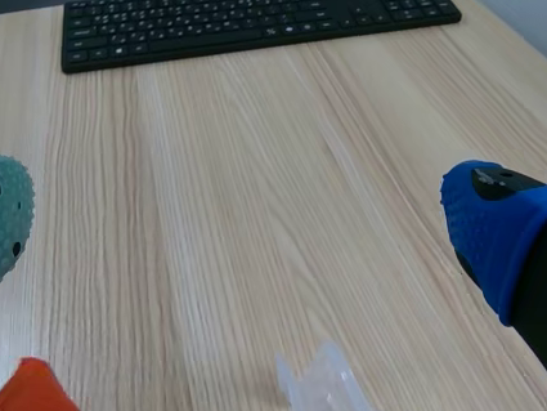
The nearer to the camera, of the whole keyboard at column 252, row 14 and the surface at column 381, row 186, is the surface at column 381, row 186.
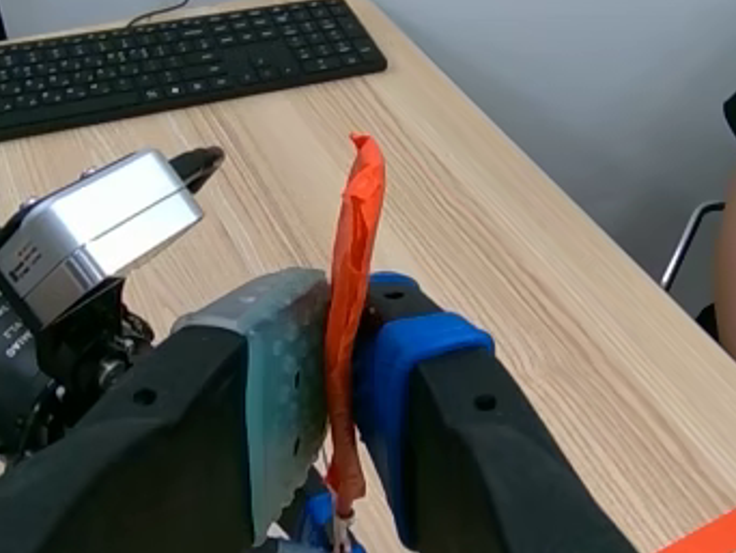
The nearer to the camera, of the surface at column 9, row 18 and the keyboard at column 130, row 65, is the keyboard at column 130, row 65.
